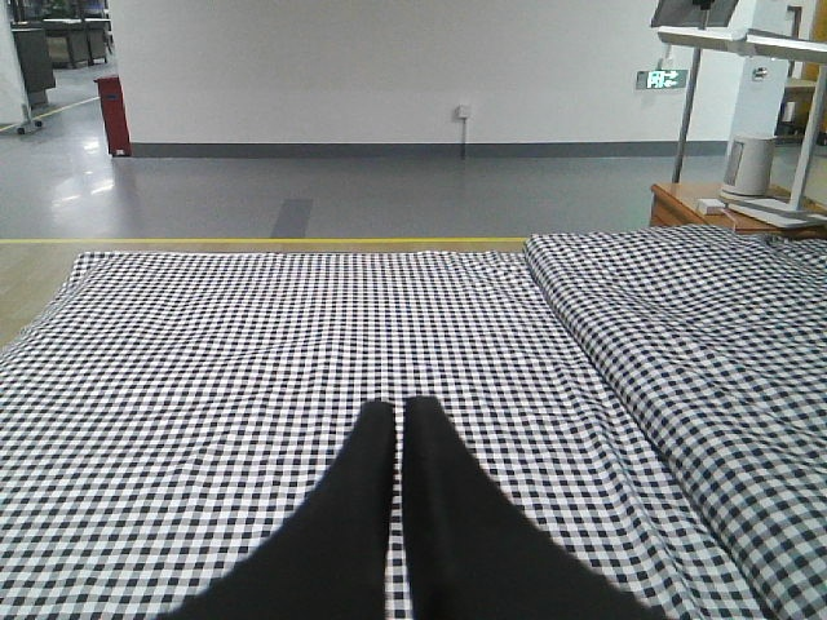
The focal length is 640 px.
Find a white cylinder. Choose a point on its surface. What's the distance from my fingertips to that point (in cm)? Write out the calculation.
Where the fingertips would meet: pixel (399, 443), depth ~ 12.0 cm
White cylinder: pixel (751, 154), depth ~ 186.0 cm
Ahead = object depth - fingertip depth = 186.0 - 12.0 = 174.0 cm
Right of the fingertips ~ 101.8 cm
Down from the fingertips ~ -40.5 cm
Total distance = sqrt(ahead**2 + right**2 + down**2) = sqrt(174.0**2 + 101.8**2 + (-40.5)**2) = 205.6 cm
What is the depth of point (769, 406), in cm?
81.8
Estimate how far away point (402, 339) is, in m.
1.13
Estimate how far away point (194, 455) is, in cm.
82.7
